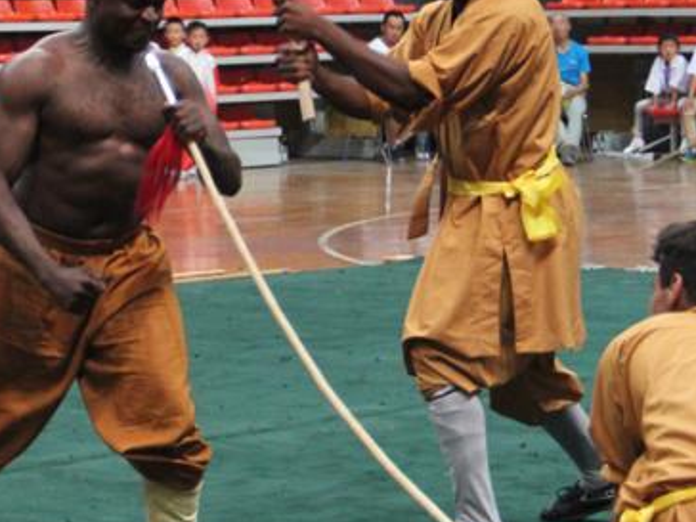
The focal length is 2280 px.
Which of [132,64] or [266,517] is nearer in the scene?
[132,64]

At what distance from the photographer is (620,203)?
16684 millimetres

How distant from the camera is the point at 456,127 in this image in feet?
19.7

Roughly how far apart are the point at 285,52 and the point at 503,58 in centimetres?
66

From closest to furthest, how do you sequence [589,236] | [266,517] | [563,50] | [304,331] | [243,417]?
[266,517]
[243,417]
[304,331]
[589,236]
[563,50]

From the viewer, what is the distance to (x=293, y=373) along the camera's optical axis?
8883mm

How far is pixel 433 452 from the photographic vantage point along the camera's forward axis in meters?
7.24

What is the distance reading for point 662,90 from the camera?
22.4 meters

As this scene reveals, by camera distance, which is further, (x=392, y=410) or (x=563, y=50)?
(x=563, y=50)

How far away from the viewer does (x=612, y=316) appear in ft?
33.9

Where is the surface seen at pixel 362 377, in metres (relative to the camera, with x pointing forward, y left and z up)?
(8.75, -0.05, -0.45)

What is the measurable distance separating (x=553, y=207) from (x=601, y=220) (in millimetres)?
9358

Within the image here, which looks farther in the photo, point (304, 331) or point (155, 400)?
point (304, 331)

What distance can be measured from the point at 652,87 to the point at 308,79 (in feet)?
56.3

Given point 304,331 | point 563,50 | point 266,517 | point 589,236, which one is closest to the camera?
point 266,517

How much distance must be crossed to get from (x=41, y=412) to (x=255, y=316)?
5.19m

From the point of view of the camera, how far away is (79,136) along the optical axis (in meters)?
5.28

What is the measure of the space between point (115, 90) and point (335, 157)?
60.0 ft

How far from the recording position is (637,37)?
2328 cm

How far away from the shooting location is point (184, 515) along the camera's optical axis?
525 centimetres

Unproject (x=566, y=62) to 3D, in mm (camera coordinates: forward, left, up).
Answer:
(22131, -2115, 1925)

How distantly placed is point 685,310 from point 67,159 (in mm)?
1627

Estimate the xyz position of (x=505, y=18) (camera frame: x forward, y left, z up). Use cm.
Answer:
(585, -40, 62)
